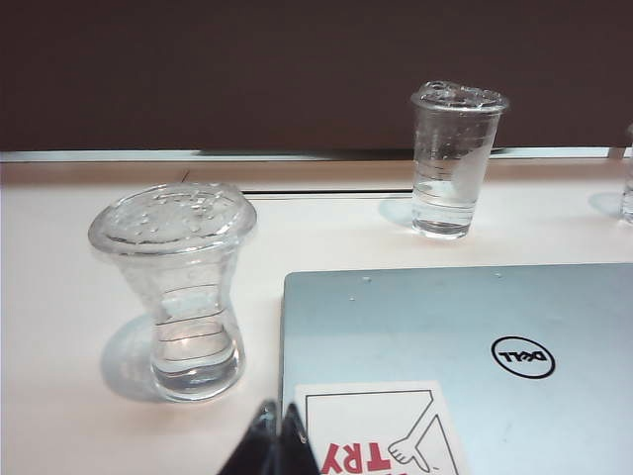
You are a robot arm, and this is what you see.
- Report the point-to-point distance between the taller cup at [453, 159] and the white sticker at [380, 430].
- Roughly 0.288 m
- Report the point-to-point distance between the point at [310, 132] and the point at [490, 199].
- Roughly 0.285 m
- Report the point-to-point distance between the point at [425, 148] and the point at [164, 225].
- Roughly 0.297 m
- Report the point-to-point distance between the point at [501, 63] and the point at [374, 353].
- Roughly 0.531 m
